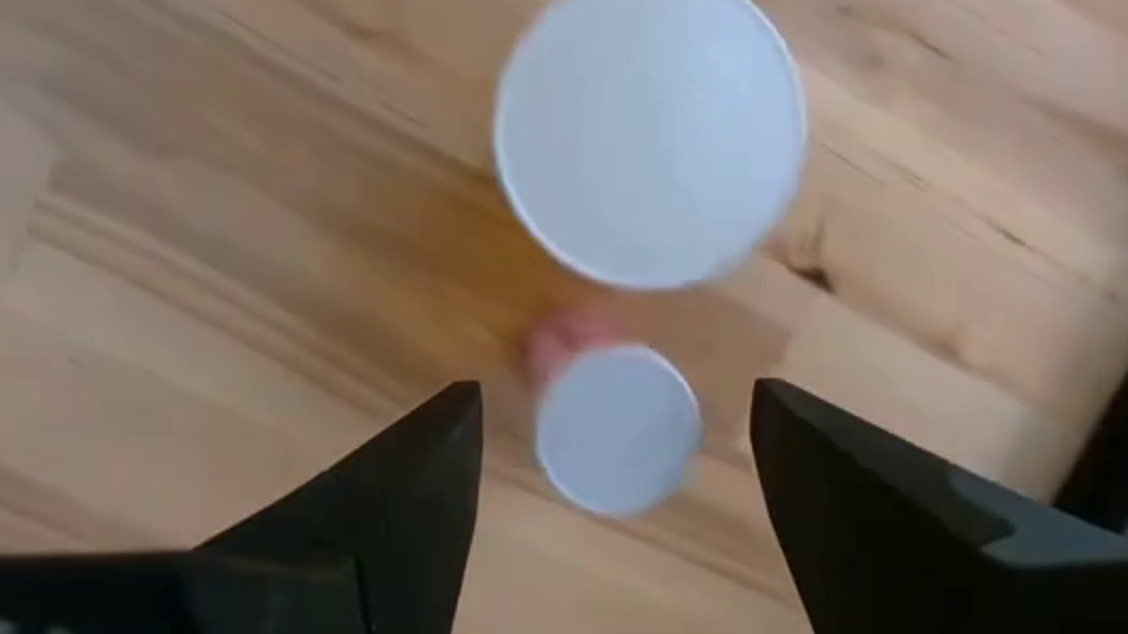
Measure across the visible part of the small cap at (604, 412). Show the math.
Actual size ≈ 2.8 cm
Endpoints: (566, 365), (669, 493)
Size in the image = √((669 - 566)² + (493 - 365)²) = 164 px
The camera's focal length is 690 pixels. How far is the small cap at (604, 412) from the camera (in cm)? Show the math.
Depth = focal length × actual size / size in the image = 690 × 2.8 / 164 = 11.8 cm
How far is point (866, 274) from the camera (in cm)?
17.0
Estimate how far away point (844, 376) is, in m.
0.173
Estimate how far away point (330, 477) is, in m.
0.072
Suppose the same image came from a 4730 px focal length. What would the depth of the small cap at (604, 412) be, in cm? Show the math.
Depth = focal length × actual size / size in the image = 4730 × 2.8 / 164 = 80.8 cm
